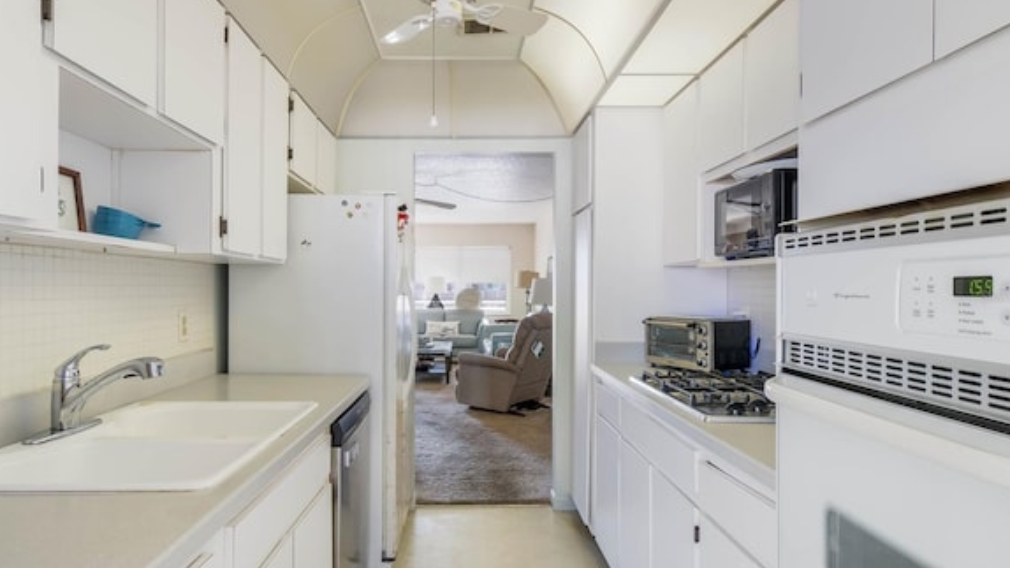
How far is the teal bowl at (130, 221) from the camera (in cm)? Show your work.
Edges: (93, 214), (160, 227)
Physical span ≈ 18.7 cm
Span in pixels = √((160 - 93)² + (227 - 214)²) = 68 px
Focal length ≈ 510 px
Depth = focal length × physical span / span in pixels = 510 × 18.7 / 68 = 140.2 cm
